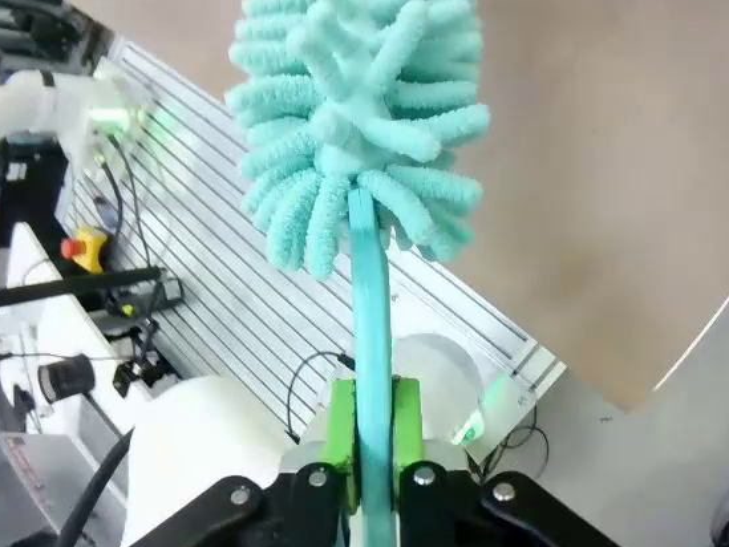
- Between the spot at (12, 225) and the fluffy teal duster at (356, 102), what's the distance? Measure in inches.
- 98.7 inches
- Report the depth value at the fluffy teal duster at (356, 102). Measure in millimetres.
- 109 millimetres
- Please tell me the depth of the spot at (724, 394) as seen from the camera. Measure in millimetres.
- 997 millimetres
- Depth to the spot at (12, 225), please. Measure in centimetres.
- 191.5 centimetres
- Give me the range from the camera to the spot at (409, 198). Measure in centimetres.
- 11.5 centimetres
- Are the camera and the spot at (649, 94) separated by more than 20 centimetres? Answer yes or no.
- yes
